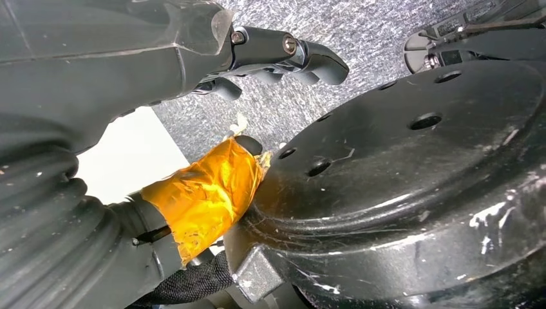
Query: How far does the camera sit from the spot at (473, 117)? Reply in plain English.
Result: Roughly 68 millimetres.
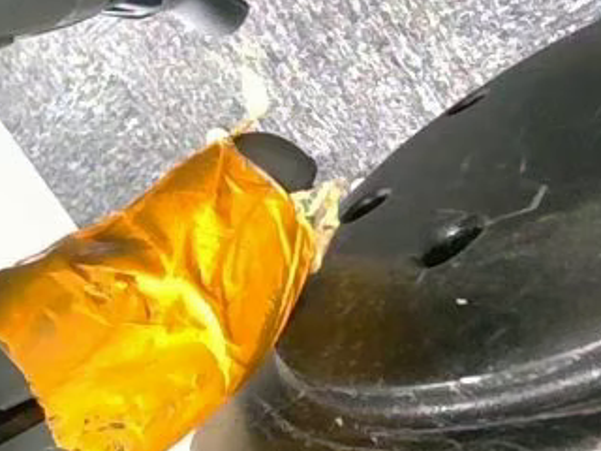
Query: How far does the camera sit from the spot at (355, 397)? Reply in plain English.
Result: Roughly 86 millimetres.
